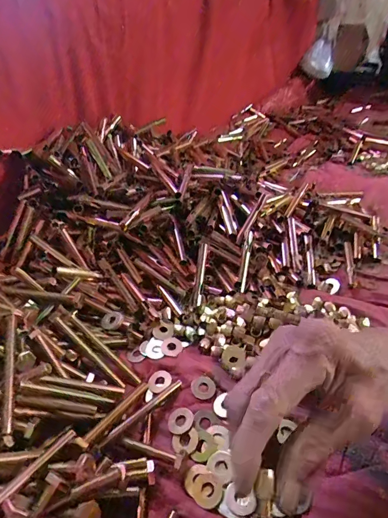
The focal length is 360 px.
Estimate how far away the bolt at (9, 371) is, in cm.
30.1
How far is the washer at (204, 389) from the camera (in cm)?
36.0
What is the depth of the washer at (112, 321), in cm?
42.4
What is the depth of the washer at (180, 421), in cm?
33.5
